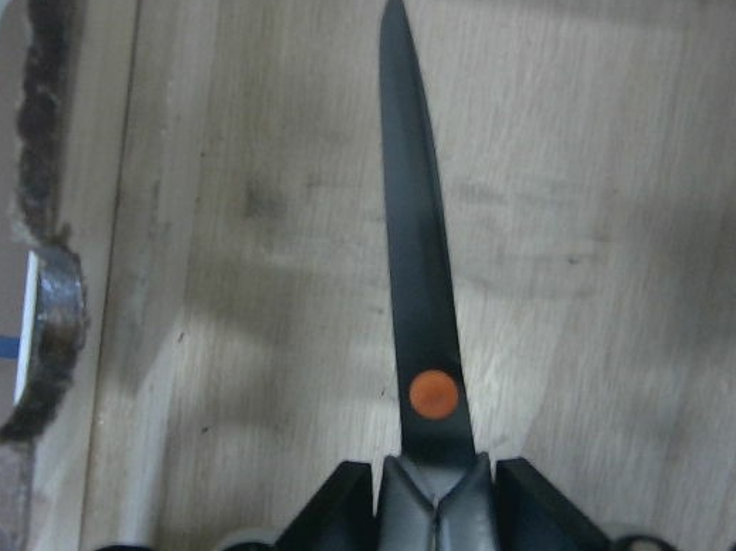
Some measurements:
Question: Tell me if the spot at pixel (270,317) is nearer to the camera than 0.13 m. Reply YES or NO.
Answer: NO

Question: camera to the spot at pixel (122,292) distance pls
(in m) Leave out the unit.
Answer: 0.159

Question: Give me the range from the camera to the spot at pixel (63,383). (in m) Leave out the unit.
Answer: 0.147

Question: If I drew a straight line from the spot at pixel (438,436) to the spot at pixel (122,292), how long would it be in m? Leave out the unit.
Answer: 0.082

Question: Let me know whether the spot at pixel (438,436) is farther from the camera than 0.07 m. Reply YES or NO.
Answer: YES

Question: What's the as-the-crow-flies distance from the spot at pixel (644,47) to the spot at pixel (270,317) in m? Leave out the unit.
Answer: 0.138

